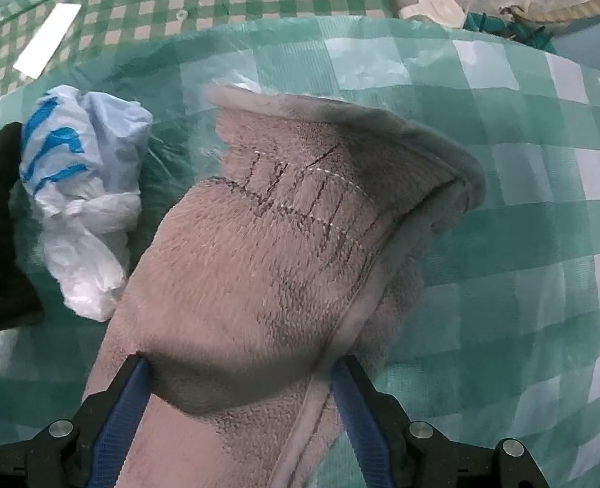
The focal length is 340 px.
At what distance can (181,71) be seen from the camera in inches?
5.50

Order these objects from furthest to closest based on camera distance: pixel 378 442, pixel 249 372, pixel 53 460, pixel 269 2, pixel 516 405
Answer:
pixel 269 2, pixel 516 405, pixel 249 372, pixel 378 442, pixel 53 460

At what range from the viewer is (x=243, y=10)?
0.50 meters

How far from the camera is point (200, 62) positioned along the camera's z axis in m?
0.14

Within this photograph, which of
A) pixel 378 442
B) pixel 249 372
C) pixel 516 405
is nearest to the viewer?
pixel 378 442

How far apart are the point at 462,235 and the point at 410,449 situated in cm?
9.6

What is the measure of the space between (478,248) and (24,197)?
224mm

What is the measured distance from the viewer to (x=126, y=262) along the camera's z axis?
0.11 meters

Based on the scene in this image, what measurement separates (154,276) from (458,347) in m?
0.13

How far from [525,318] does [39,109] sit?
22.3cm

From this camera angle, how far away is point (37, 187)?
0.09 metres

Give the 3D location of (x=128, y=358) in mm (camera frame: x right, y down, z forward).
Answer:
(-56, 38, 99)

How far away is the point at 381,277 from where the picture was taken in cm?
11.5

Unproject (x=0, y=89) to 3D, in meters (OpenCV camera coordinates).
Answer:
(-0.649, -0.382, 0.488)

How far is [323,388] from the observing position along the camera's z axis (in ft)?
0.37

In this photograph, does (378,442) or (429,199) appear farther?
(429,199)

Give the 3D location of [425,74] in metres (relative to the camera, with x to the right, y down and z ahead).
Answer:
(0.062, -0.081, 0.141)

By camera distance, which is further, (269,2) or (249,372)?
(269,2)

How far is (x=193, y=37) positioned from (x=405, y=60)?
4.02 inches

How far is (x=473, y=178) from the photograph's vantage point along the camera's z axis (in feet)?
0.37

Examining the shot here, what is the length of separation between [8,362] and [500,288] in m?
0.26

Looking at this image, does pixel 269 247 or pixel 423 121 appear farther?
pixel 423 121

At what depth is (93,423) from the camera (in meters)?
0.06
